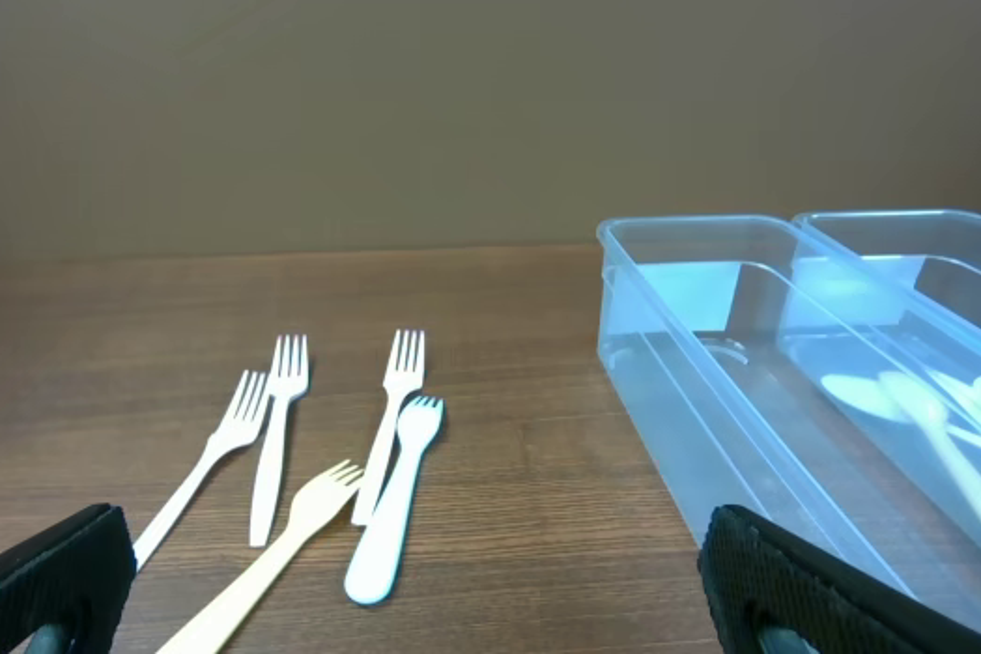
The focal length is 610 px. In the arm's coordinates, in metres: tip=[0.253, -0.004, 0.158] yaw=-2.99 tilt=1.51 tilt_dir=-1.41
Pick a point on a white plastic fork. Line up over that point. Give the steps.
White plastic fork: at (406, 365)
Where the gripper would land: below the picture
Offset right in the picture ≈ -0.016 m
Offset up in the picture ≈ 0.300 m
Picture right, in the arm's axes = (cos(yaw), sin(yaw)) = (cos(-2.99), sin(-2.99)) = (-0.989, -0.151)
Picture up, in the arm's axes = (-sin(yaw), cos(yaw)) = (0.151, -0.989)
Move = offset right · picture right + offset up · picture up = -0.016 · (-0.989, -0.151) + 0.300 · (0.151, -0.989) = (0.061, -0.294) m
New position = tip + move = (0.253, -0.004) + (0.061, -0.294) = (0.314, -0.298) m
Length of the move = √(0.061² + (-0.294)²) = 0.300 m
Lined up to begin with (within 0.02 m)? 0.300 ≥ 0.02, so no
